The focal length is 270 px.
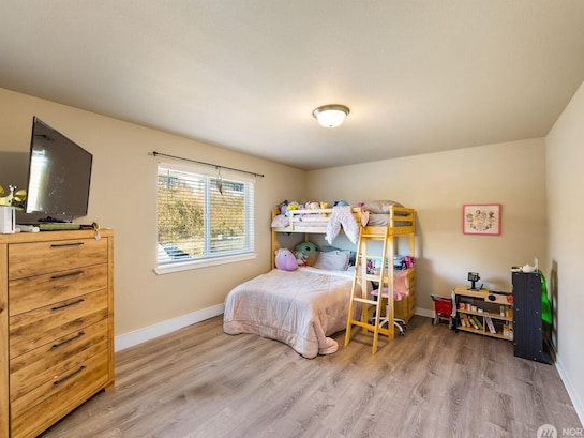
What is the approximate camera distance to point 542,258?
122 inches

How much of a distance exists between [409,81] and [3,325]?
9.42ft

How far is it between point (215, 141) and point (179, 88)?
1.37m

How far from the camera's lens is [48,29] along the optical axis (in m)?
1.40

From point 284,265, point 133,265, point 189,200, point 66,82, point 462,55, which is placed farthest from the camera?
point 284,265

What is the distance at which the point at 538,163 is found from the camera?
3.10 meters

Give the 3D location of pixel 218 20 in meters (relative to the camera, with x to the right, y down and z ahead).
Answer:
(-0.36, -0.98, 1.32)

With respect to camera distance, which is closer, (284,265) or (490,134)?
(490,134)

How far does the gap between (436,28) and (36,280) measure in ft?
8.68

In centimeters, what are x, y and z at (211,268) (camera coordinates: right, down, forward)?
(-108, 66, 356)

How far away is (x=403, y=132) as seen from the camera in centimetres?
293

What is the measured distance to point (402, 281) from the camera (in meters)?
3.27

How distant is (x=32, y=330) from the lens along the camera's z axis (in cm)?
158

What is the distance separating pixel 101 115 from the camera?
2.55m

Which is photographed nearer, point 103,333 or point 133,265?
point 103,333

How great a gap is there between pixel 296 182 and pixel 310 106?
267 cm

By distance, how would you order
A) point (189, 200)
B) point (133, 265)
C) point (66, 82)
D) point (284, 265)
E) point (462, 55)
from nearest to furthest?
1. point (462, 55)
2. point (66, 82)
3. point (133, 265)
4. point (189, 200)
5. point (284, 265)

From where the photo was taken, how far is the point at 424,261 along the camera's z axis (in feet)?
12.5

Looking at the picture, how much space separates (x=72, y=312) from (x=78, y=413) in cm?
70

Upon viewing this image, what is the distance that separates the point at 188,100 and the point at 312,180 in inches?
124

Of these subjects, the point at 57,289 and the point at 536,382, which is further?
the point at 536,382

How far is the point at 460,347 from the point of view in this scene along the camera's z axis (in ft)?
9.16

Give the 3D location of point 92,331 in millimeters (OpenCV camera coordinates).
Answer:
(-1478, 836, 1969)
